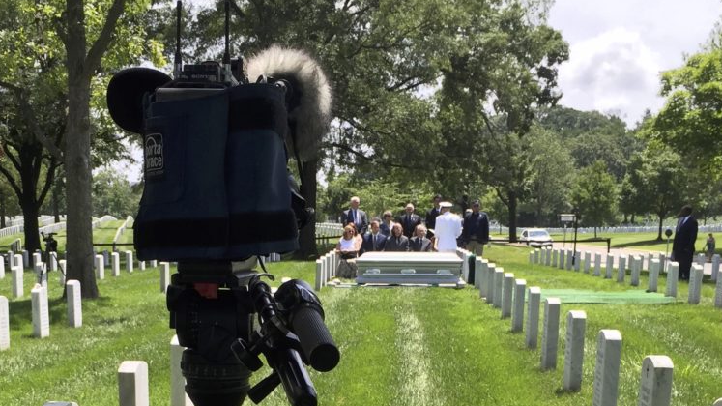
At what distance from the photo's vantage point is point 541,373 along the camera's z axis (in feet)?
21.7

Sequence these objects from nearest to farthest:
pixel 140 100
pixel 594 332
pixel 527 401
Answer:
1. pixel 140 100
2. pixel 527 401
3. pixel 594 332

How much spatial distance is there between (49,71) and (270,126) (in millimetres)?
14519

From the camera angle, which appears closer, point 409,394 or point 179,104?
point 179,104

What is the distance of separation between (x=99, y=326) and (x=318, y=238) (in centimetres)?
2434

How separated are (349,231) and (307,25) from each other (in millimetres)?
9294

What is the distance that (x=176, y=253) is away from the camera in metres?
2.44

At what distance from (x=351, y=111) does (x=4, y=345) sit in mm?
17517

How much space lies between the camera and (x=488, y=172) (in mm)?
28543

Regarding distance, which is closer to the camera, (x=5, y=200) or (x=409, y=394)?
(x=409, y=394)

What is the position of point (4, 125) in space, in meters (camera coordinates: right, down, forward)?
(-13.52, -2.95, 24.26)

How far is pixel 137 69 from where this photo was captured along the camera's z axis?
3.01 m

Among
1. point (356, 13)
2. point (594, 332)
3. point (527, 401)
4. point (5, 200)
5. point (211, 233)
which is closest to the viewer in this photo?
point (211, 233)

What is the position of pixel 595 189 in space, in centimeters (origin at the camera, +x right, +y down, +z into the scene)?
(2327, -129, 6313)

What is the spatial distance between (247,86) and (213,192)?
1.41 ft

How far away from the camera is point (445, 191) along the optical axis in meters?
30.4

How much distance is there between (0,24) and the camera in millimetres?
19927

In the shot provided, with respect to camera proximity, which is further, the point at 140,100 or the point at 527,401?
the point at 527,401

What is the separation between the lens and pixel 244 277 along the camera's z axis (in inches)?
99.9

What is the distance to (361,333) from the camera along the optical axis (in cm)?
838

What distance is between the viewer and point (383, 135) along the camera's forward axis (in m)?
25.2

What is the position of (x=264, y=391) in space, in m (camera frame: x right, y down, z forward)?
(-0.34, 0.67, 2.27)

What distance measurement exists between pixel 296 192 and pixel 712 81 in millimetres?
23652
